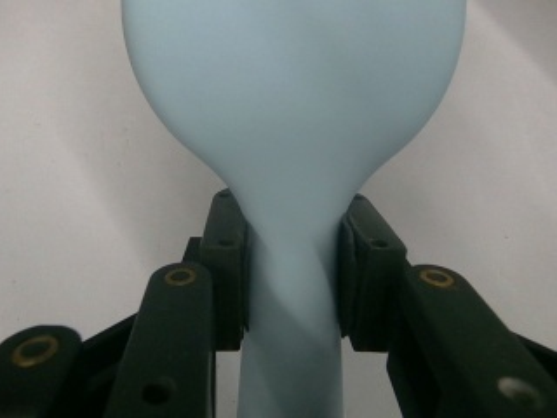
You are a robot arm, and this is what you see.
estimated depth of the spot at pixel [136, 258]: 14.4 centimeters
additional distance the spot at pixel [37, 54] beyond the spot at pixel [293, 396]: 7.0 centimeters
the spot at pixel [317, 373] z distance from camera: 8.9 centimeters
